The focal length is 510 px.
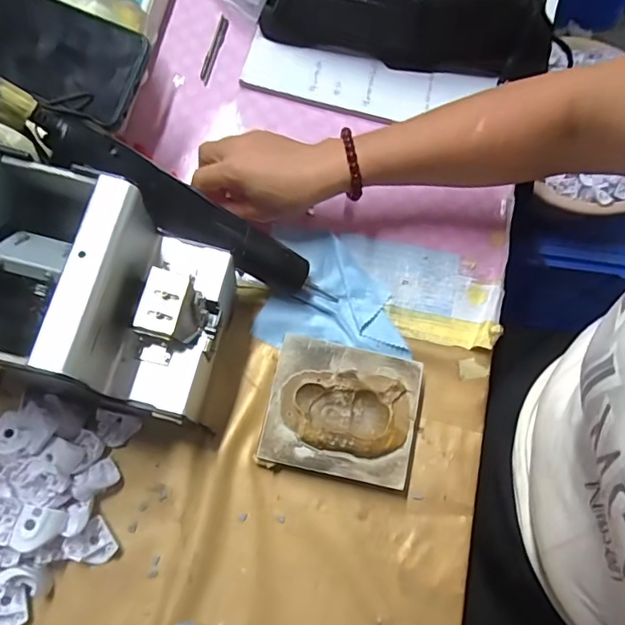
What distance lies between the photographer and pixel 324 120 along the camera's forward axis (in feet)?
1.731

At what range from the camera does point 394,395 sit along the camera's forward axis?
1.329 ft

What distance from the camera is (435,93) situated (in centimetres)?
54.5

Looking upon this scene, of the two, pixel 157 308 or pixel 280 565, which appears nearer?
pixel 157 308

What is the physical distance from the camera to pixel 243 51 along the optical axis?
22.08 inches

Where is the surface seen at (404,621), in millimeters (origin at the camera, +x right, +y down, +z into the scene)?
(71, 238, 373)

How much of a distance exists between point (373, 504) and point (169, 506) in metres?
0.162

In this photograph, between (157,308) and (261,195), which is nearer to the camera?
(157,308)

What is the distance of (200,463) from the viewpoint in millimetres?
398

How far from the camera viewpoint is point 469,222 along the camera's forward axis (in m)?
0.500

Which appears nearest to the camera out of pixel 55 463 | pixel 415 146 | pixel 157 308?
pixel 157 308

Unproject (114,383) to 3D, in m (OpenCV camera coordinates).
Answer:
(-0.134, 0.049, 0.340)

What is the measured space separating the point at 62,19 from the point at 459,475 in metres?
0.494

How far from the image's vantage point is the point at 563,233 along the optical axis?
986 millimetres

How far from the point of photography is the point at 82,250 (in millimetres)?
300

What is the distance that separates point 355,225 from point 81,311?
0.883 ft

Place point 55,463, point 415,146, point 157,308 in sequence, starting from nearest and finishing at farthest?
point 157,308, point 55,463, point 415,146

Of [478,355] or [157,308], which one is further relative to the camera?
[478,355]

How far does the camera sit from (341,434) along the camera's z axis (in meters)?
0.384

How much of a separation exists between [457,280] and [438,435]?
142mm

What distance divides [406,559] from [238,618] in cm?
13.7

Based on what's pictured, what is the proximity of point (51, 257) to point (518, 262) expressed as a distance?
84.7 cm

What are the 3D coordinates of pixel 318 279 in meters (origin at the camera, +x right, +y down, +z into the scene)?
(0.005, -0.028, 0.458)
